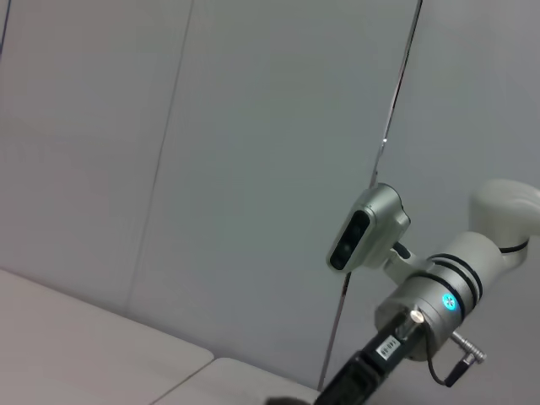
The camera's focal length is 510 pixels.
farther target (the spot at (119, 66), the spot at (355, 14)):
spot at (119, 66)
